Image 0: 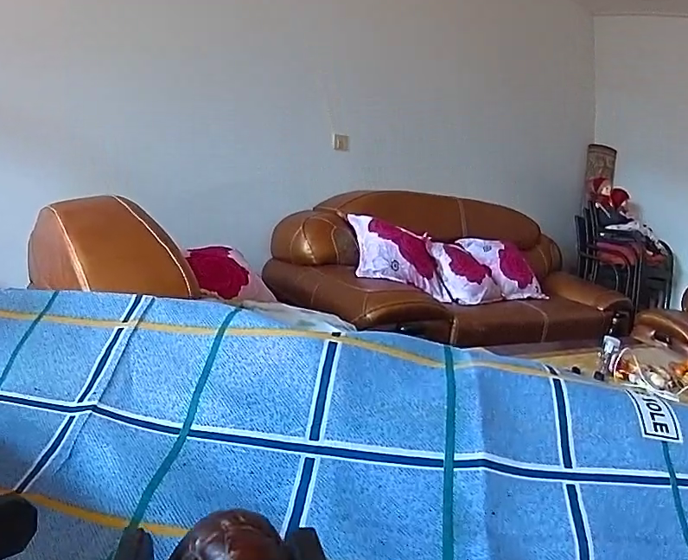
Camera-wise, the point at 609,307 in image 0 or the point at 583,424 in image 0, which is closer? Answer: the point at 583,424 in image 0
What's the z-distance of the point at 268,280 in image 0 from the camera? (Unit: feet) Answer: 8.4 feet
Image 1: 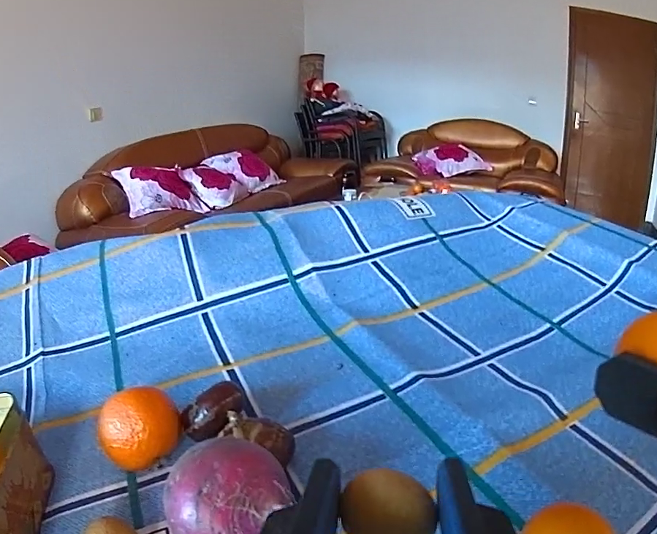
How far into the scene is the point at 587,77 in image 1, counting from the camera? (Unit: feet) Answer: 11.0 feet
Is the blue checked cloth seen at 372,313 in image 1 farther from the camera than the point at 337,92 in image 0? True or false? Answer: false
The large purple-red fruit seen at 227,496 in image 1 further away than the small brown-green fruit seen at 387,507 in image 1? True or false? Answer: true
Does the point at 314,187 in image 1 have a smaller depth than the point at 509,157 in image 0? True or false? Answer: true
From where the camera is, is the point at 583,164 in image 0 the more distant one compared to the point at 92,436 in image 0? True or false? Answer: true
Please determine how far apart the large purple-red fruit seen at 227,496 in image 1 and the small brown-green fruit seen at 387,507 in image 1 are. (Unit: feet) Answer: 0.2 feet
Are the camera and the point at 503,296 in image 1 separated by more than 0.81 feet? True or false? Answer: true
